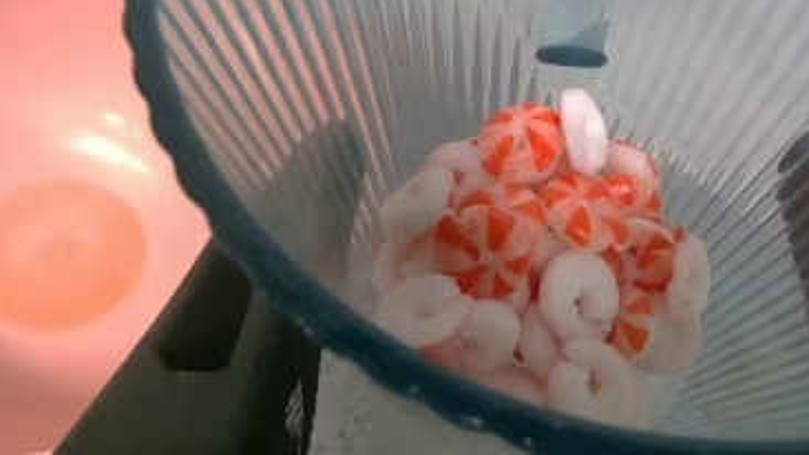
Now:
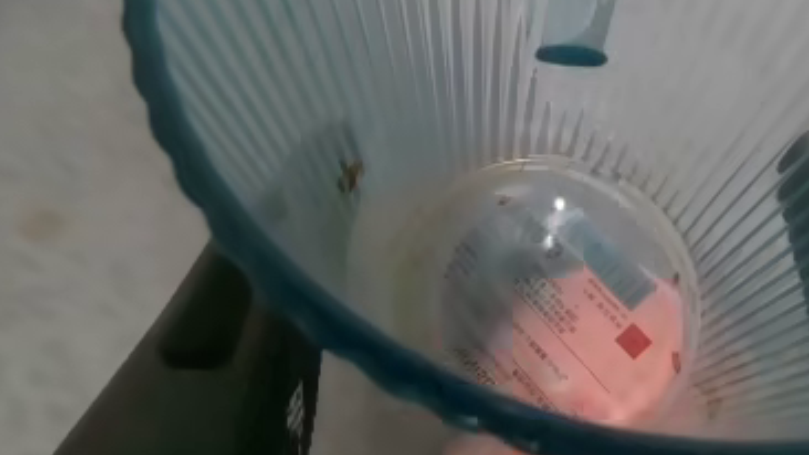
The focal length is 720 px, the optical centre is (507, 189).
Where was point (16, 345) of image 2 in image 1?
out of view
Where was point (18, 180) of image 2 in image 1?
out of view
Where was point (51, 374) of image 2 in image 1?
out of view
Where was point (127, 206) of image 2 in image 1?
out of view
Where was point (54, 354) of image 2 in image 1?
out of view
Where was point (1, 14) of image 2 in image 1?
out of view
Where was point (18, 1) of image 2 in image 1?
out of view
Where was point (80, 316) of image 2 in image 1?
out of view
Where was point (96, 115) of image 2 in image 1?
out of view
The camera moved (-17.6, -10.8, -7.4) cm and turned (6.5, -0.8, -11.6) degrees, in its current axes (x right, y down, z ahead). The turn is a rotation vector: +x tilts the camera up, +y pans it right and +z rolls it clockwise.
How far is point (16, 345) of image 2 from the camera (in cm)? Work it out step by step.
Same point in image 1: out of view, so can't triangulate
Depth ≈ 24.0 cm
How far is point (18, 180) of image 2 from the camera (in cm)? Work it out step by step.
Same point in image 1: out of view, so can't triangulate
Depth ≈ 25.8 cm
